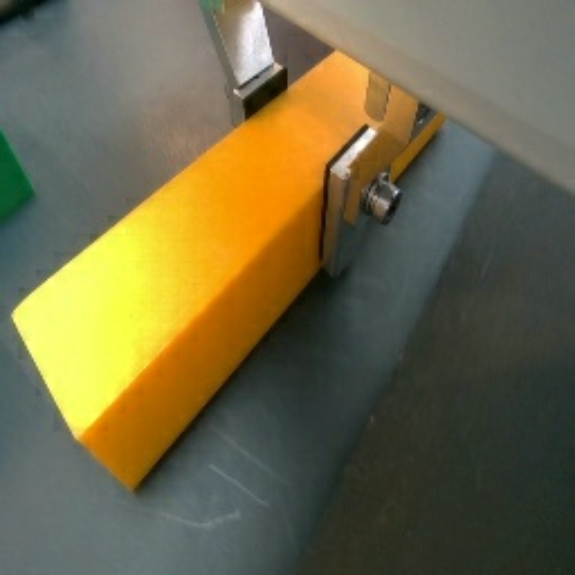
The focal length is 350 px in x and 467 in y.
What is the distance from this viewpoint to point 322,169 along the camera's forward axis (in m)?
0.116

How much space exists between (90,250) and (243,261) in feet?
0.147

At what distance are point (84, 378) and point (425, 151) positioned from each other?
176mm

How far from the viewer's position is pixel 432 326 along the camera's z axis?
12.5 cm

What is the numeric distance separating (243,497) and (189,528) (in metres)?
0.018

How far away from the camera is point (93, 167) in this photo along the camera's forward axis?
0.168m

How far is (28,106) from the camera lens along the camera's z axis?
0.184 metres

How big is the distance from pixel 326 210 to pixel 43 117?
16.1 centimetres

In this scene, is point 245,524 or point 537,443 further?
point 245,524

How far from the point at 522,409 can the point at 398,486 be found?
0.111 feet

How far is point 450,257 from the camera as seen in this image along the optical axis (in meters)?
0.144

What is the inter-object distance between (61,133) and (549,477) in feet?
0.712

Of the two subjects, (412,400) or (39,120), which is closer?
(412,400)

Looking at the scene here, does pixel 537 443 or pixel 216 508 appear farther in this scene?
pixel 216 508

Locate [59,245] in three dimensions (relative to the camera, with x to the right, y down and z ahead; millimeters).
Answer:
(-94, -13, 148)

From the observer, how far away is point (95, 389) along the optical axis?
83 millimetres

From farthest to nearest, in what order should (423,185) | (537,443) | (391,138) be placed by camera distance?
(423,185) → (391,138) → (537,443)

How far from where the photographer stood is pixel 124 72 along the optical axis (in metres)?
0.200

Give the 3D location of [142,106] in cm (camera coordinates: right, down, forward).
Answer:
(-7.5, -7.3, 18.9)

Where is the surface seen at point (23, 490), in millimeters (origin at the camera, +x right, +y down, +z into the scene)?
(-81, 48, 109)

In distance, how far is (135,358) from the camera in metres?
0.086

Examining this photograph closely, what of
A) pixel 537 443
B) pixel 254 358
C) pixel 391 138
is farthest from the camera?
pixel 254 358

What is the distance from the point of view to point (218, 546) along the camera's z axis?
4.16 inches
